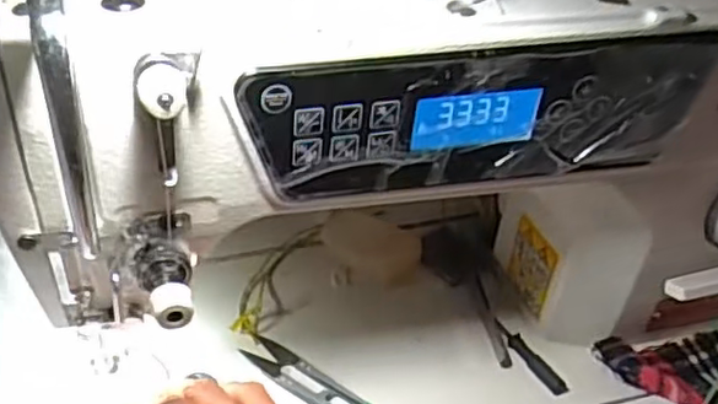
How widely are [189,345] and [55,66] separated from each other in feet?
0.790

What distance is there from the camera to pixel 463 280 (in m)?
0.506

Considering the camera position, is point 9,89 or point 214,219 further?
point 214,219

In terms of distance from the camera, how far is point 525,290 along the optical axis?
0.481 m

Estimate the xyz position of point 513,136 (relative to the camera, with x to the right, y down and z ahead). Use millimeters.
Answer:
(66, -27, 350)

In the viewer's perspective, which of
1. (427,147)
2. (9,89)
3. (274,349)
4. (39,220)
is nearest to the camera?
(9,89)

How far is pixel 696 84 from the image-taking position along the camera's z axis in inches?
14.14

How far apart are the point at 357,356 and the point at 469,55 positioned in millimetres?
207

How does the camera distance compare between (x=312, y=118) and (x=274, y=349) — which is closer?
(x=312, y=118)

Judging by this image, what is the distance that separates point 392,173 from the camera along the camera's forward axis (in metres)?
0.338

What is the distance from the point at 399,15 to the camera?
1.048 ft

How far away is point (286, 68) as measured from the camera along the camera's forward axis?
0.970ft

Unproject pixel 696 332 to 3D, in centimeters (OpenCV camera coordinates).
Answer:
(19.6, 7.7, 47.2)

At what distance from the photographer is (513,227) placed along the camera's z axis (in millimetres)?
485

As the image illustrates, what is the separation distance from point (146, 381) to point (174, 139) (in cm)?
18.2

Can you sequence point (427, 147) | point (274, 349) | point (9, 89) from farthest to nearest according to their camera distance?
point (274, 349) > point (427, 147) > point (9, 89)

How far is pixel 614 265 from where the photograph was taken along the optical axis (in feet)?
1.431

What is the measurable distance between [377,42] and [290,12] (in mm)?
36

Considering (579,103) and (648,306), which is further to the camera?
(648,306)

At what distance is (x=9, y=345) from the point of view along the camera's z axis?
407mm

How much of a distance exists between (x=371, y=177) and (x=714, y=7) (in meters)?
0.168

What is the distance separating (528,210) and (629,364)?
10.2 centimetres

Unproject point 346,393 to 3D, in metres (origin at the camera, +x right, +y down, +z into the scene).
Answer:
(-0.007, 0.105, 0.422)
